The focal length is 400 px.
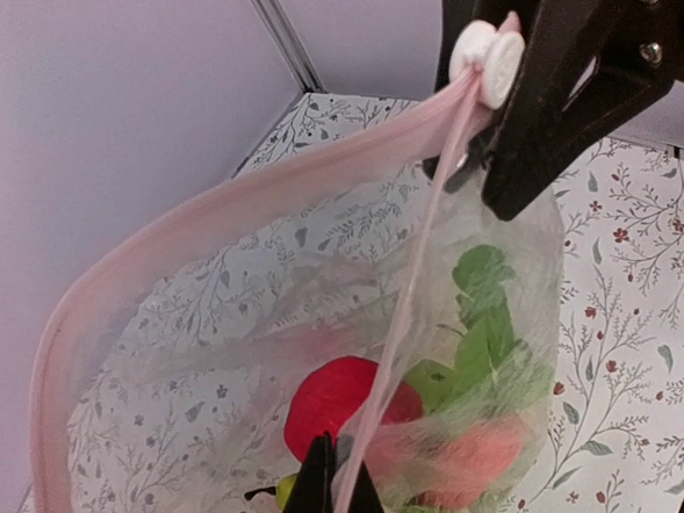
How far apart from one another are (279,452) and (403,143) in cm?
37.5

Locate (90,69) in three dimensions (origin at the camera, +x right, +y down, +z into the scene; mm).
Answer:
(-330, -246, 408)

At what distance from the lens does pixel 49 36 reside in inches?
13.66

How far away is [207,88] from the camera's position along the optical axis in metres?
0.565

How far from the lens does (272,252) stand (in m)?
0.511

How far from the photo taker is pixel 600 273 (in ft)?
1.120

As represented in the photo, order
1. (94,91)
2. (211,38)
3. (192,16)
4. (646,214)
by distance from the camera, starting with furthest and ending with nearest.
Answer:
1. (211,38)
2. (192,16)
3. (94,91)
4. (646,214)

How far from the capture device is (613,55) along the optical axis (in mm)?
80

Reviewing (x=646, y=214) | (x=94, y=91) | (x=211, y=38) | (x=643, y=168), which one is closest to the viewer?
(x=646, y=214)

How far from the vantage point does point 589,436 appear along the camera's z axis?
10.75 inches

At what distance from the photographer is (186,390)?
0.446m

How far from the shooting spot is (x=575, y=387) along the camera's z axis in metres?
0.300

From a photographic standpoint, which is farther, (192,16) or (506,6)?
(192,16)

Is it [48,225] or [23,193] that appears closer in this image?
[23,193]

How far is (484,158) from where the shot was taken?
0.080 m

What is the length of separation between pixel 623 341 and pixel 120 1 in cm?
71.4

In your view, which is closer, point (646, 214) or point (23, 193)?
point (646, 214)

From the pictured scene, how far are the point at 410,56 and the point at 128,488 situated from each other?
0.738 m

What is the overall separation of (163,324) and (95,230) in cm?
16.6

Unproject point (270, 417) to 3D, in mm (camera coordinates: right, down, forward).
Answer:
(-75, 170, 391)

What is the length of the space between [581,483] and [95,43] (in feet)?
2.368

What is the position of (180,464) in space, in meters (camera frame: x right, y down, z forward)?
(-0.186, 0.244, 0.392)

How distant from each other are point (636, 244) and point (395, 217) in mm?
282
